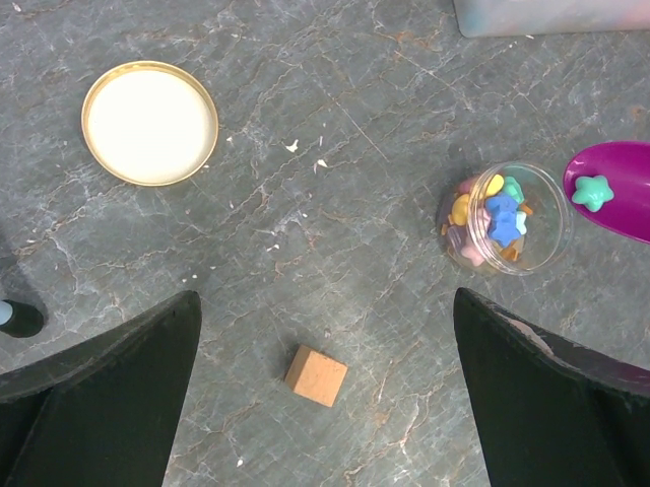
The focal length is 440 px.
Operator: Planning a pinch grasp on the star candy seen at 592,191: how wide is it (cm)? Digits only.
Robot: 2.5
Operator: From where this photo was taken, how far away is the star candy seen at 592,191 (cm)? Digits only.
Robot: 28.4
